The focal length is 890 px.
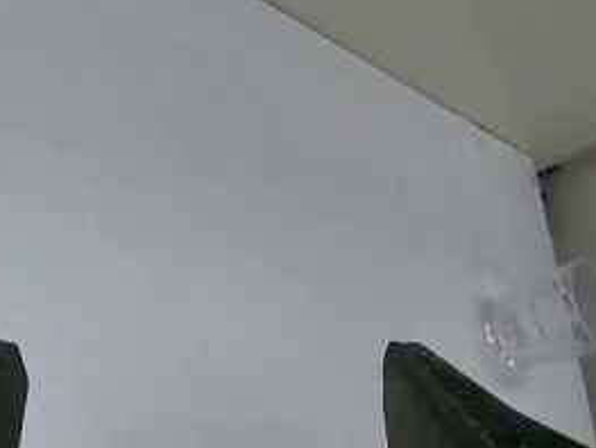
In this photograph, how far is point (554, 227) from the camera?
103.2cm

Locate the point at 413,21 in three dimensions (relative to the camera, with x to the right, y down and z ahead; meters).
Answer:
(0.097, -0.172, 0.772)

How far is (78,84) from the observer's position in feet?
1.755

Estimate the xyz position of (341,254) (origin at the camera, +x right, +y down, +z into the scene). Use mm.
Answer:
(32, 23, 672)

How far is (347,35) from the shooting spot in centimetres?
77.7

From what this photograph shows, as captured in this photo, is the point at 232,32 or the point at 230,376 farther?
the point at 232,32

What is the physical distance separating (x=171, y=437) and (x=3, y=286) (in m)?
0.128

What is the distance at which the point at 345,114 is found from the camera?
751mm

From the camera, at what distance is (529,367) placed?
836mm

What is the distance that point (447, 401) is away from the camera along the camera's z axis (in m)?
0.113

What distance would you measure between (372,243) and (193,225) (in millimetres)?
192

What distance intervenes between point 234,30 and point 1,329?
328 mm

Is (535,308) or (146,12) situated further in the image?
(535,308)

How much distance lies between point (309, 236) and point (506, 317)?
26.6cm

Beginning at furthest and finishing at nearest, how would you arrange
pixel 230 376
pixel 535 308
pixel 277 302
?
1. pixel 535 308
2. pixel 277 302
3. pixel 230 376

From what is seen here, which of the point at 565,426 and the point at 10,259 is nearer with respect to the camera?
the point at 10,259

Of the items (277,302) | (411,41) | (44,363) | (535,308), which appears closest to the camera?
(44,363)

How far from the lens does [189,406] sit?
0.509 meters

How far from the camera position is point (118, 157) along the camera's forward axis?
537mm

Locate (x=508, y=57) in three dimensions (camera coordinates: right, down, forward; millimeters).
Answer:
(192, -152, 838)

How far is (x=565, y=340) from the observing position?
88.6 cm

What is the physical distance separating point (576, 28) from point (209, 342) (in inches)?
18.50

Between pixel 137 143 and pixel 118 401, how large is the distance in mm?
167
